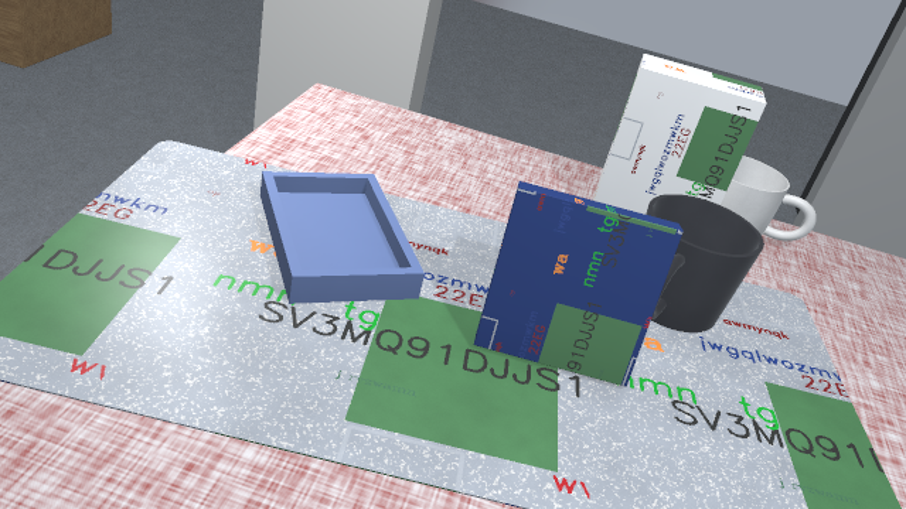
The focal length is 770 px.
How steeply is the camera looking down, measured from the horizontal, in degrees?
32
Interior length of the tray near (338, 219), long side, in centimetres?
13.5
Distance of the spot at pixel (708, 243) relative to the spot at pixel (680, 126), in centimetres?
10.6
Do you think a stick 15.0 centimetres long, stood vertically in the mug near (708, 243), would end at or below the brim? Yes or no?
No.
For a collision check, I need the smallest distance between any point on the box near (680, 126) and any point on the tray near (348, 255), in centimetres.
20.3
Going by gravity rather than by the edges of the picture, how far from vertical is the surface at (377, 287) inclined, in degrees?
0
